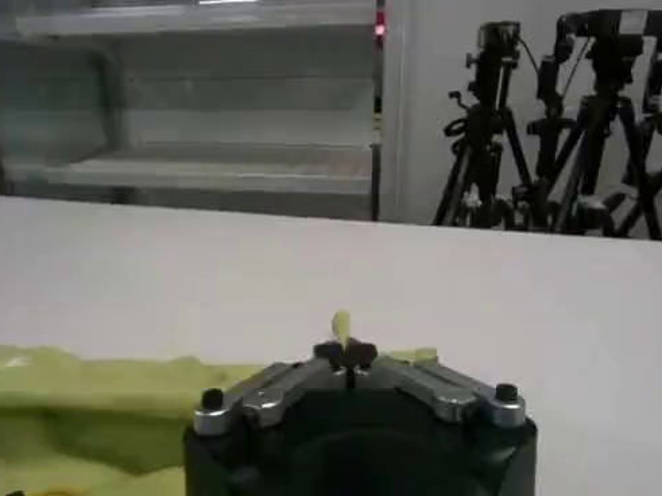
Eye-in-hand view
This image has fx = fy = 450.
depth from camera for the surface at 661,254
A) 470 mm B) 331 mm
A) 470 mm
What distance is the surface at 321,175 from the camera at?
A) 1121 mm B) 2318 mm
A) 1121 mm
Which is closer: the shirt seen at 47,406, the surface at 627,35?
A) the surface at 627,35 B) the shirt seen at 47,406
B) the shirt seen at 47,406
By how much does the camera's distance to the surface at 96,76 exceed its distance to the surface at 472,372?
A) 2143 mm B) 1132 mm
B) 1132 mm
